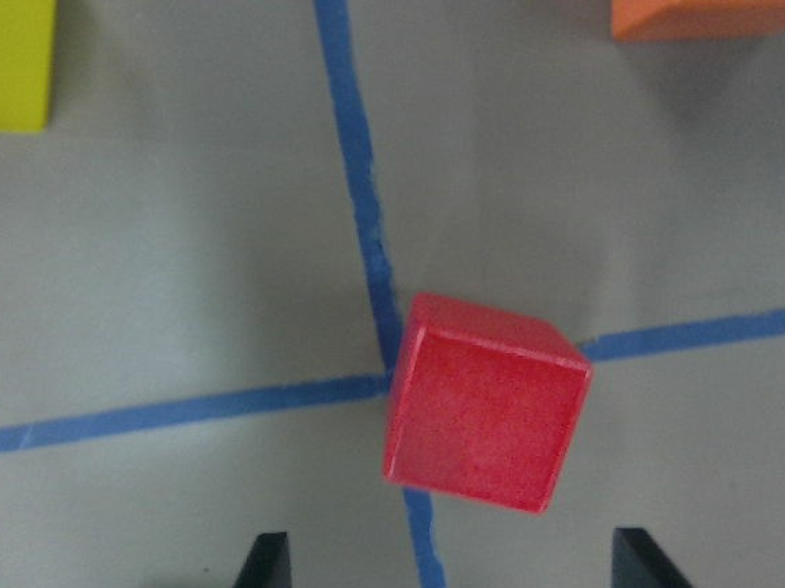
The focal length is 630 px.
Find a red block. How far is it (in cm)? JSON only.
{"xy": [490, 386], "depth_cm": 17.1}
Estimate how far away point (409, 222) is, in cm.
20.7
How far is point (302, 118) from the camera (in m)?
0.199
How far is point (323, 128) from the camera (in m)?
0.199
